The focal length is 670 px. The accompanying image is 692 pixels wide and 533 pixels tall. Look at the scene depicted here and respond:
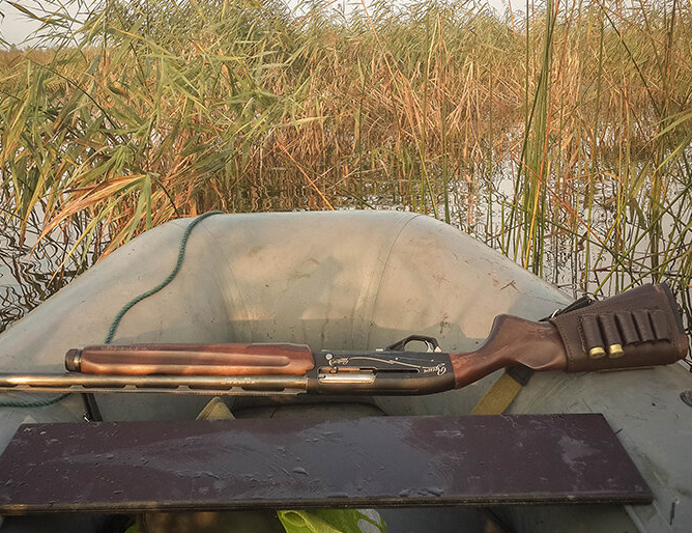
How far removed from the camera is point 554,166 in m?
2.91

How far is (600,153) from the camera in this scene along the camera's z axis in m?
2.74

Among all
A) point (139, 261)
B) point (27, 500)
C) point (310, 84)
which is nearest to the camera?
point (27, 500)

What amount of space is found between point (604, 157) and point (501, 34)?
2.76 metres

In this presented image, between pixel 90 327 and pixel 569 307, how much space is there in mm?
1058

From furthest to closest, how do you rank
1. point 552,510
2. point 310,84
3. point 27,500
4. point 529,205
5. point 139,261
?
point 310,84
point 529,205
point 139,261
point 552,510
point 27,500

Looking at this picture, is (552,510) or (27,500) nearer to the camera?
(27,500)

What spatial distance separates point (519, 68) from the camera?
394cm

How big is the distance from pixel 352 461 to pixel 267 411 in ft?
2.77

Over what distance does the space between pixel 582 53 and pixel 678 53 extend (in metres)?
0.45

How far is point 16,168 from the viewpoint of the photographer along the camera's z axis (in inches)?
95.1

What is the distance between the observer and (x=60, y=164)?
2521 mm

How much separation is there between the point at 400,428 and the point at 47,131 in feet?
5.99

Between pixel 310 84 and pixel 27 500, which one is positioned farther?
pixel 310 84

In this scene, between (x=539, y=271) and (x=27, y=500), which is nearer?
(x=27, y=500)

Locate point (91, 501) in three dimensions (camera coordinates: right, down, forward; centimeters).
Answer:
(-38, 35, 98)

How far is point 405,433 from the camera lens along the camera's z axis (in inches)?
46.1

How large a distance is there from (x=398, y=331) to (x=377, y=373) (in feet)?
1.85

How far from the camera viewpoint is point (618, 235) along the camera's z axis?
2.05m

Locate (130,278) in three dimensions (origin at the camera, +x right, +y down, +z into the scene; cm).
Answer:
(-57, 3, 173)

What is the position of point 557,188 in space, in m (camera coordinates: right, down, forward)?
(0.84, -0.31, 2.75)

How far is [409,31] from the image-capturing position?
467 cm

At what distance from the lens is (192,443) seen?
1123mm
